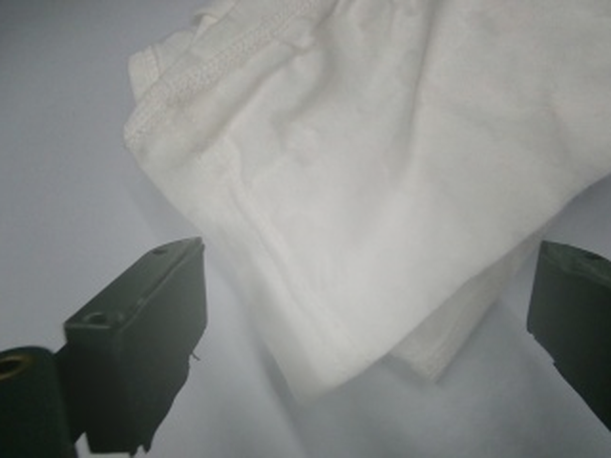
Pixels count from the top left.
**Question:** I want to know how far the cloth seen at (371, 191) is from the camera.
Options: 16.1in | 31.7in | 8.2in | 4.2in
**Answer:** 4.2in

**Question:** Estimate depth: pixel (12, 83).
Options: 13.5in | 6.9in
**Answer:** 6.9in

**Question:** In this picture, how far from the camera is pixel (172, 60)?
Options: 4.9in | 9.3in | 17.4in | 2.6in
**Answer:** 4.9in

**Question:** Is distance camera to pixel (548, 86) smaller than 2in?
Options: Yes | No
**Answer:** No

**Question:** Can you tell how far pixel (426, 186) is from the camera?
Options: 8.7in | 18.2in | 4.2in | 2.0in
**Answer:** 4.2in

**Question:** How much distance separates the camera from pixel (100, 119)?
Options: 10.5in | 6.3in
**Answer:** 6.3in

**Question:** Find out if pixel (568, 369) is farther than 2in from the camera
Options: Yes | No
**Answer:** Yes

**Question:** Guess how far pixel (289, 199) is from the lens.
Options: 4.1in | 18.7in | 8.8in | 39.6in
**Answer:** 4.1in

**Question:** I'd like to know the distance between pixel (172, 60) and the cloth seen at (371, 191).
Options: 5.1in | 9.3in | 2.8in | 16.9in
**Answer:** 2.8in

